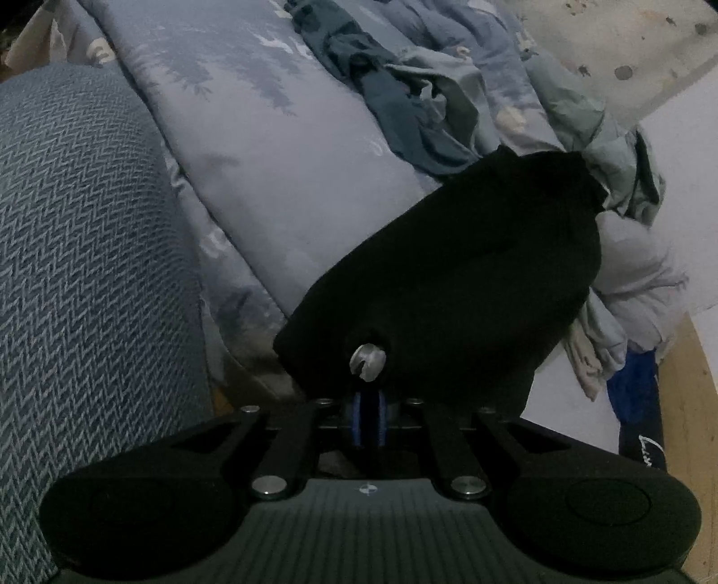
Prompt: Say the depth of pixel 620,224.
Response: ~29.6 inches.

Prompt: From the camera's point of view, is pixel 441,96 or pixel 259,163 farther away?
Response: Pixel 441,96.

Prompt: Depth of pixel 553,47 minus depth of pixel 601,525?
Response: ~34.8 inches.

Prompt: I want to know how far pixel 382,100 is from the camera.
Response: ~13.8 inches.

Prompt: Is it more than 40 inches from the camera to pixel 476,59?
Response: No.

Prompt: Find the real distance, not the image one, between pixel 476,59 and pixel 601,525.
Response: ~38.7 inches.

